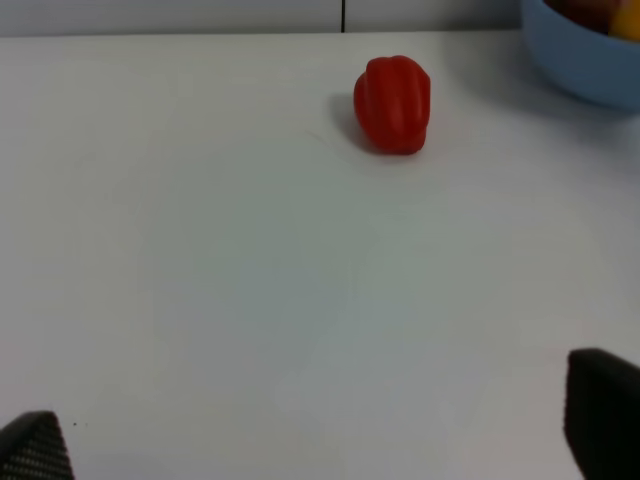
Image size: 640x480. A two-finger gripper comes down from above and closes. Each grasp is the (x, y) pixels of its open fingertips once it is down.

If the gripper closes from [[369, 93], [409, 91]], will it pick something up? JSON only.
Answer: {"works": false, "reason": "too_narrow"}

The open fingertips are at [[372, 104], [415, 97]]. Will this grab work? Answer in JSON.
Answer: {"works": false, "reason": "too_narrow"}

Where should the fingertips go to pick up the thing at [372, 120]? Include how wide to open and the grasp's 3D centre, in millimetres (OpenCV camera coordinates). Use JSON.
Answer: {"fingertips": [[347, 106], [438, 106]], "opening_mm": 80, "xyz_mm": [65, -116, 540]}

